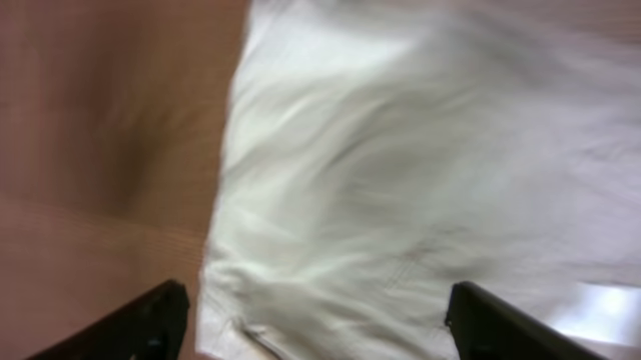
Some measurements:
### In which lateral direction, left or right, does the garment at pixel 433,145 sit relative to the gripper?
right

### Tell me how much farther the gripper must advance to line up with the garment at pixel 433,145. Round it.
about 14 cm

